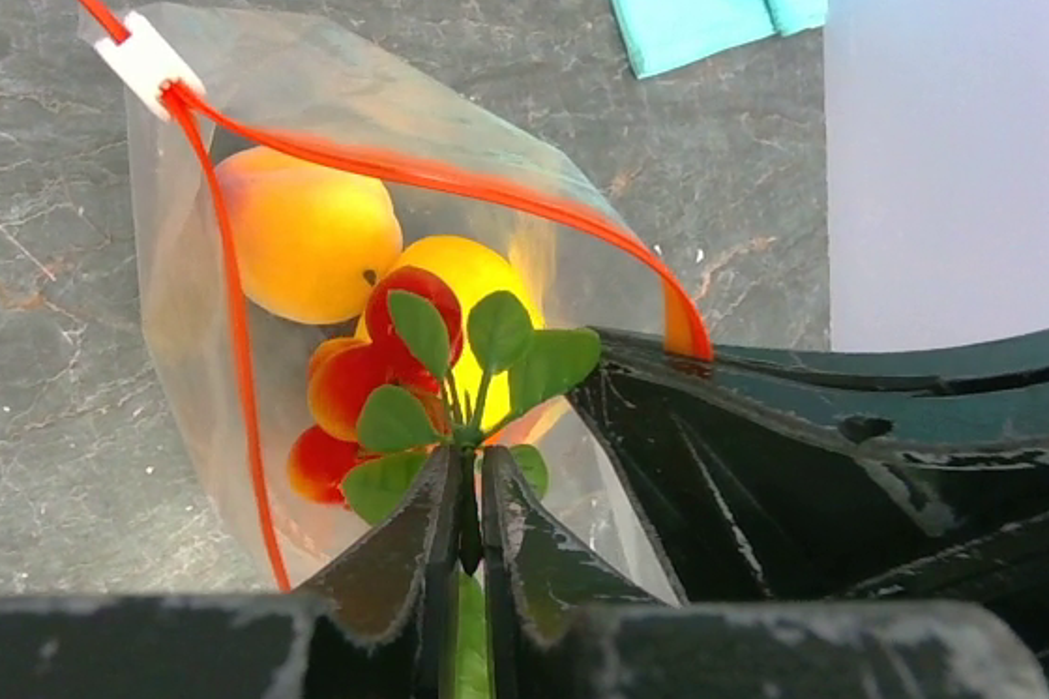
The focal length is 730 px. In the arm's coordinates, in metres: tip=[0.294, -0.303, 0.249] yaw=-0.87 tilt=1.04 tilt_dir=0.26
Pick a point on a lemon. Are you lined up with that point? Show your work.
Lemon: at (459, 261)
Spot straight below the gripper: (179, 417)
Error right in the image ~ 0.080 m
Error up in the image ~ 0.064 m
Image right, in the arm's axes = (cos(yaw), sin(yaw)) = (cos(-0.87), sin(-0.87)) = (0.645, -0.764)
Image up, in the arm's axes = (-sin(yaw), cos(yaw)) = (0.764, 0.645)
Move = error right * image right + error up * image up = 0.080 * (0.645, -0.764) + 0.064 * (0.764, 0.645) = (0.100, -0.020) m
Target = tip + move = (0.294, -0.303) + (0.100, -0.020) = (0.394, -0.323) m
Length of the move = sqrt(0.100**2 + (-0.020)**2) = 0.102 m
Lined up (within 0.02 m)? 0.102 >= 0.02, so no
